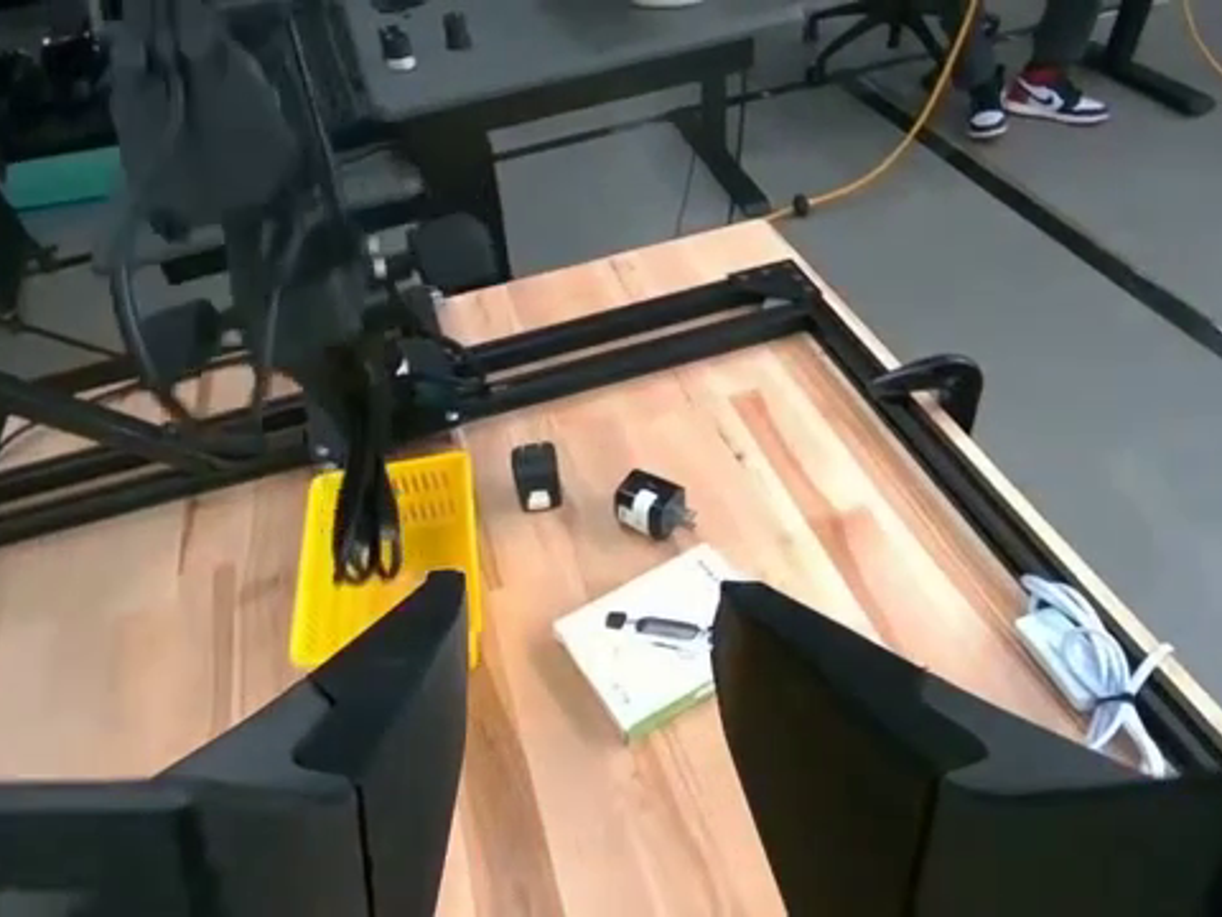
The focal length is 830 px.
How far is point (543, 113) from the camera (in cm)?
86.5
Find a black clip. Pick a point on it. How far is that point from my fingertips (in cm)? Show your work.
Where the fingertips would meet: at (603, 604), depth ~ 10.9 cm
Black clip: at (945, 373), depth ~ 60.1 cm
Ahead = object depth - fingertip depth = 60.1 - 10.9 = 49.2 cm
Right of the fingertips ~ 29.8 cm
Down from the fingertips ~ -8.4 cm
Straight-line distance = sqrt(ahead**2 + right**2 + down**2) = sqrt(49.2**2 + 29.8**2 + (-8.4)**2) = 58.1 cm
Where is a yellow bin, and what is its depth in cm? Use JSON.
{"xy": [339, 610], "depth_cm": 54.5}
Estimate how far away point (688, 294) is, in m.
0.740
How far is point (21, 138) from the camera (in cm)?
317.6
